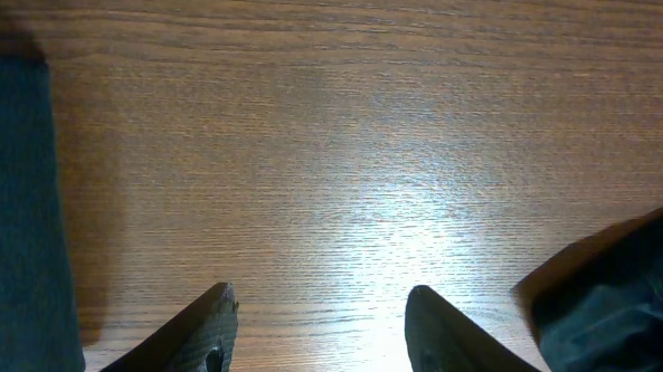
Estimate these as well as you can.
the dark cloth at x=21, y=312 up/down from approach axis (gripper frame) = Down: 5.7 centimeters
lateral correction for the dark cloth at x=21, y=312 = Left
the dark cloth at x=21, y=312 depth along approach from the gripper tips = 5.1 centimeters
